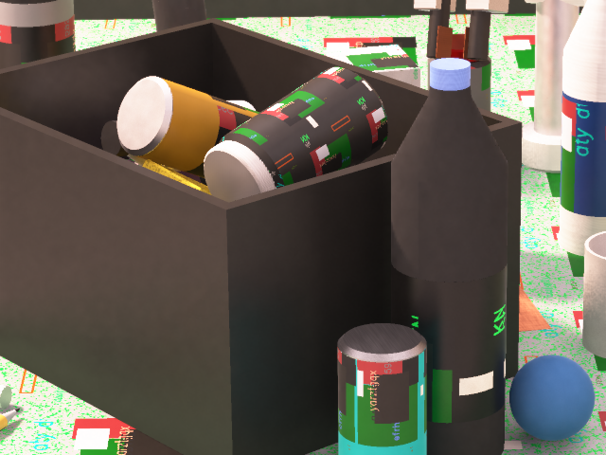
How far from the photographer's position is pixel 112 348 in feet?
6.922

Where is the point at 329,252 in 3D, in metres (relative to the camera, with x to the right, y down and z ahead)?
(0.021, 0.019, 2.022)

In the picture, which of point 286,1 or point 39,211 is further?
point 286,1

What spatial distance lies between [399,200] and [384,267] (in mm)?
99

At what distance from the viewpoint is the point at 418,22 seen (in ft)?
10.384

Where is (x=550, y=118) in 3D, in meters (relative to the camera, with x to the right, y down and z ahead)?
(0.247, -0.108, 2.654)

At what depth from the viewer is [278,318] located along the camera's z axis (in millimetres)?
2006

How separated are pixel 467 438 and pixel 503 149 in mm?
242

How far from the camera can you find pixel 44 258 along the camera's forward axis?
7.080 feet

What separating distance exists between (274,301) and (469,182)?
175mm

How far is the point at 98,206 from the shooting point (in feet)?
6.812

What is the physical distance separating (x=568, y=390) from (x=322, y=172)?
0.845 feet

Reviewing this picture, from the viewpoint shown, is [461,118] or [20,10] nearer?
[461,118]

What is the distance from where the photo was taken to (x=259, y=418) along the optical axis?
2.021m

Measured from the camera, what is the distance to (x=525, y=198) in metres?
2.594

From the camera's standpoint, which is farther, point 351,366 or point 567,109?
point 567,109

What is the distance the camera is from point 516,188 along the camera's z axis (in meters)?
2.137
